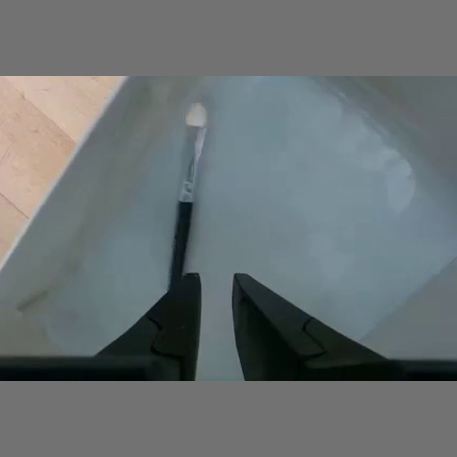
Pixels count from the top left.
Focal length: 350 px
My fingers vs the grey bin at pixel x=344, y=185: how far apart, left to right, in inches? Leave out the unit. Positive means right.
2.1
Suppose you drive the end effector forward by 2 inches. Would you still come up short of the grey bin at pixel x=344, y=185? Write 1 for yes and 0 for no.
0
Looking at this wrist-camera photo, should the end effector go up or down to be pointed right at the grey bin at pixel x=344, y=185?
up
